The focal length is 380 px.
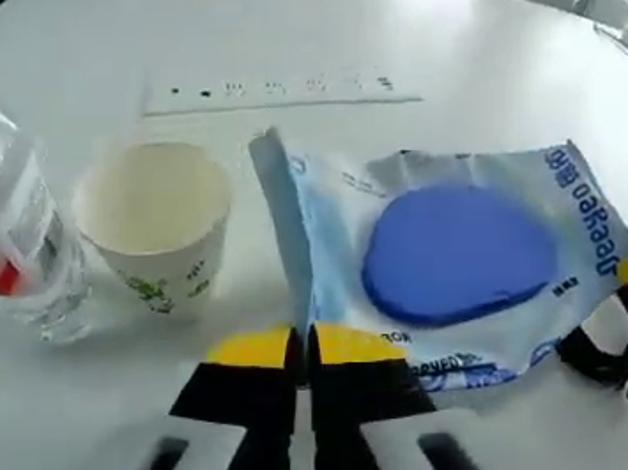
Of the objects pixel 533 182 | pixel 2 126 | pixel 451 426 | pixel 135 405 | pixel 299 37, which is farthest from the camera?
pixel 299 37

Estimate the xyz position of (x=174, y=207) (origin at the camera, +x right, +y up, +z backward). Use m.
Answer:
(-0.060, 0.010, -0.153)

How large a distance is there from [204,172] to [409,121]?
250 mm

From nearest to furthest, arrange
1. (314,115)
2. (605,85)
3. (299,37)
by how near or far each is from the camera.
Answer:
(314,115)
(299,37)
(605,85)

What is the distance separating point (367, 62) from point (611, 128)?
401 mm

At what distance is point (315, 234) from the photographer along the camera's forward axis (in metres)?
0.143

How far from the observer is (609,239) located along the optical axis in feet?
0.534

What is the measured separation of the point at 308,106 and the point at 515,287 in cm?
26.0

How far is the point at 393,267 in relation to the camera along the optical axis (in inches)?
5.77

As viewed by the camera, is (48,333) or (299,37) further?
(299,37)

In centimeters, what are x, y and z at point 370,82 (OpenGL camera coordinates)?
(6.5, 16.9, -38.7)

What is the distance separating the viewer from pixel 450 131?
34.8 cm

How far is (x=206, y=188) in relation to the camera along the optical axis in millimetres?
160

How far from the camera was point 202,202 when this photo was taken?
0.156 metres

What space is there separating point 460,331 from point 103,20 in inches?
24.13

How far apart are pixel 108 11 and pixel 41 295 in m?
0.558

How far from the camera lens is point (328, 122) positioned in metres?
0.330

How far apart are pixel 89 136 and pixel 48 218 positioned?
19.2 cm

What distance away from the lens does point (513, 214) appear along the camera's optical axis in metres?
0.178

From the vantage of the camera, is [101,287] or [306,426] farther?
[101,287]

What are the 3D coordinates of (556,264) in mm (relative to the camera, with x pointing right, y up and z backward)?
(129, -22, -170)

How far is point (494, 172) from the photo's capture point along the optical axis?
7.86 inches

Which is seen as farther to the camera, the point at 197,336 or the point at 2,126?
the point at 197,336
